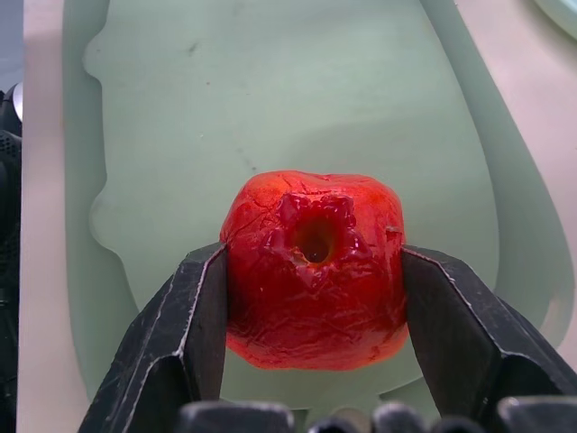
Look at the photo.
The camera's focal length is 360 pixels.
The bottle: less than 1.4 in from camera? Not found.
